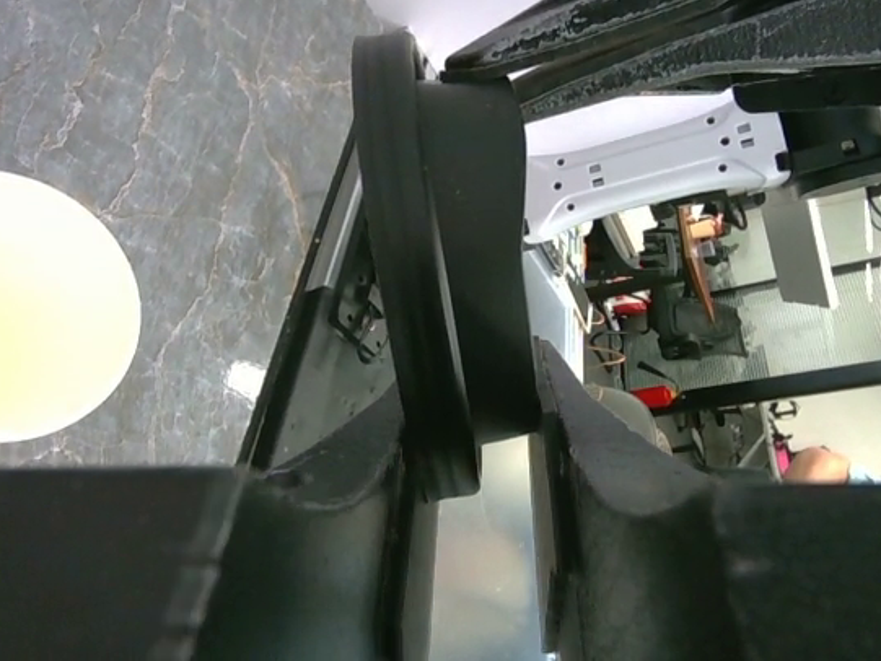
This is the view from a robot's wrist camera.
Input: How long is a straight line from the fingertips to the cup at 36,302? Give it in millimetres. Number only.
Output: 197
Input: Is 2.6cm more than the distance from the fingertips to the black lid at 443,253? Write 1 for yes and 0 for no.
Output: 0
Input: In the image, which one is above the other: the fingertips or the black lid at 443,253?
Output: the black lid at 443,253
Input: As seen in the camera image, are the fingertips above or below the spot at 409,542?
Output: above
